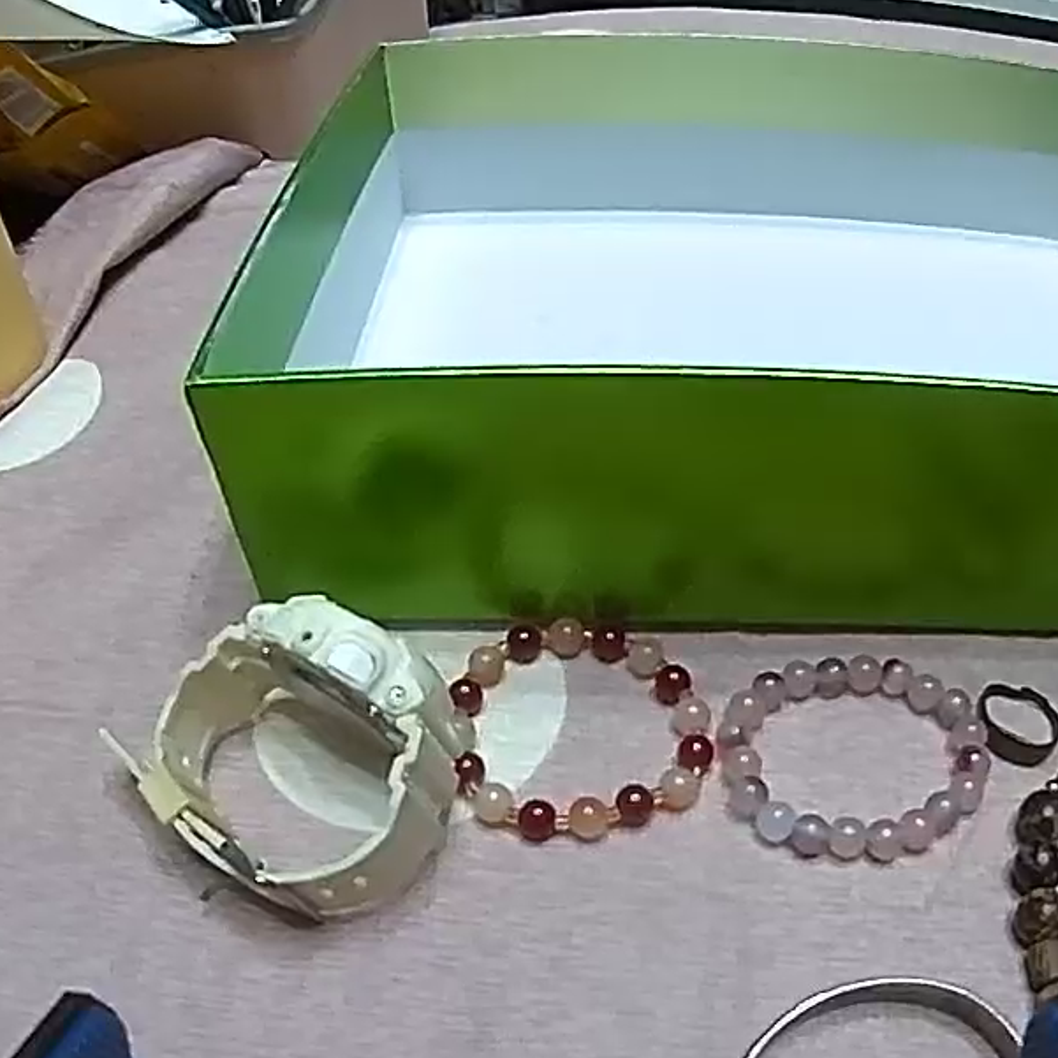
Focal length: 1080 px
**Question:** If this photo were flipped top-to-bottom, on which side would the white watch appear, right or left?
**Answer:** left

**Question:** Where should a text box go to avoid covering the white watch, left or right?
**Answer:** right

